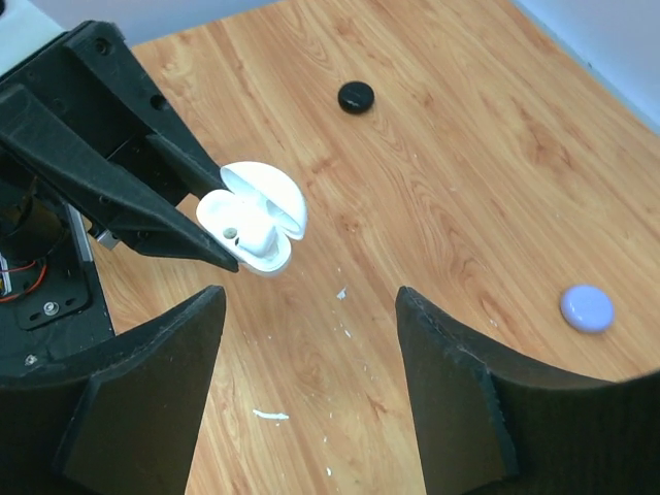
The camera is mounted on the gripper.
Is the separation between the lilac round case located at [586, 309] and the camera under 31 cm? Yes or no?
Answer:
no
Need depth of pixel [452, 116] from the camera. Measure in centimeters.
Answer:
53.8 cm
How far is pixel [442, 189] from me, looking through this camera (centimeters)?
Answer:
48.7 cm
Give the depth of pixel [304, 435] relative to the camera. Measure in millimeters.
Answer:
366 mm
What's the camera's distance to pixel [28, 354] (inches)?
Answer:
15.3 in
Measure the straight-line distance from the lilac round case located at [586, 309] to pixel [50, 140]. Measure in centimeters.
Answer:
46.1 cm
